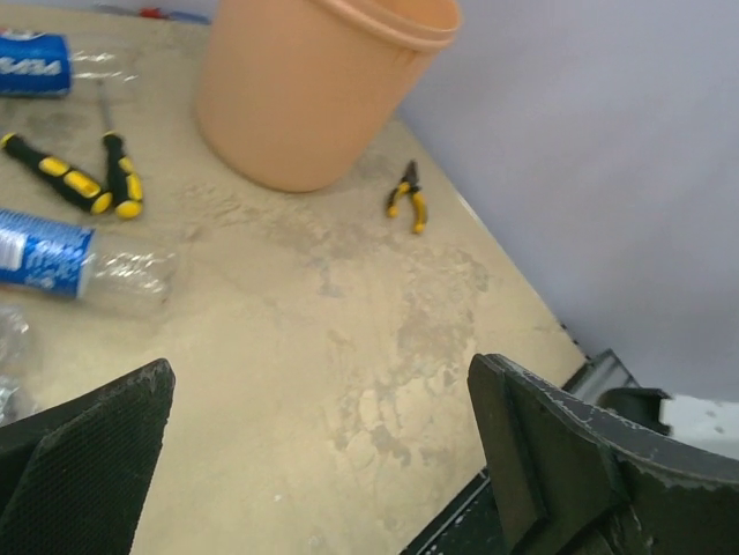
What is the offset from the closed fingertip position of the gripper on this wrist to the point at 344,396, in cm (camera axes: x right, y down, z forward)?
(-1.3, 9.0, 33.6)

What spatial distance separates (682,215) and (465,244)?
0.931ft

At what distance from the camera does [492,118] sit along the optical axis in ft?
2.64

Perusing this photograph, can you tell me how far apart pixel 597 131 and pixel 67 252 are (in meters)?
0.67

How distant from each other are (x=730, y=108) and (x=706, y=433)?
0.41 metres

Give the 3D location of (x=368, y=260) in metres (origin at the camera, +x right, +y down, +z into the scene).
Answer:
(-0.001, -0.020, 0.612)

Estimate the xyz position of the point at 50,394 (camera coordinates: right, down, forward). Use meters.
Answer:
(-0.231, 0.085, 0.350)

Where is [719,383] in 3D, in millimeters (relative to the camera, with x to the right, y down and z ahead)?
(476, 144, 685)

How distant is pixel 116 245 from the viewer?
1.246ft

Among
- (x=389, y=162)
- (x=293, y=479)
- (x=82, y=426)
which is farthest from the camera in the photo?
(x=389, y=162)

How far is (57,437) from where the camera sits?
84 millimetres

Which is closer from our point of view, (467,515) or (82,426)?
(82,426)

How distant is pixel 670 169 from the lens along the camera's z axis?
0.66m

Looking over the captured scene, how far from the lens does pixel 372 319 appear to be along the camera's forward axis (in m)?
0.56

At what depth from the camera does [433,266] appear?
0.68m

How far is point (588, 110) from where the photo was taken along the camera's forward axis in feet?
2.32

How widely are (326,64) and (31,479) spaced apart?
0.44 m

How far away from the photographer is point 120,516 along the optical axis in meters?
0.11

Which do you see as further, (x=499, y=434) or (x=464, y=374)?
(x=464, y=374)

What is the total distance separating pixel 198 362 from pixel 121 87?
316 mm

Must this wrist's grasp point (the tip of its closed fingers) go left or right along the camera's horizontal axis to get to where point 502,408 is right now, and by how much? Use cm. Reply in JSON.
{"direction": "right", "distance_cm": 4.4}

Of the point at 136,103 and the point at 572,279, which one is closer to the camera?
the point at 136,103

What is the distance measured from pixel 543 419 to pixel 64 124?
54.6cm

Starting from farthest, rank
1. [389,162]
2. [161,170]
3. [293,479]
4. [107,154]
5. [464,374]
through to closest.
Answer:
[389,162]
[464,374]
[161,170]
[107,154]
[293,479]

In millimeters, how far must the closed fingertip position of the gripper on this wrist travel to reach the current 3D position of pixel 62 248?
300

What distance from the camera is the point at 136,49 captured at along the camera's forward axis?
1.986 feet

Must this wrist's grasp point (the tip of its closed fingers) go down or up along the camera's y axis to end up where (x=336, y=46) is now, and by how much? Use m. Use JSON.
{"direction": "up", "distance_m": 0.231}
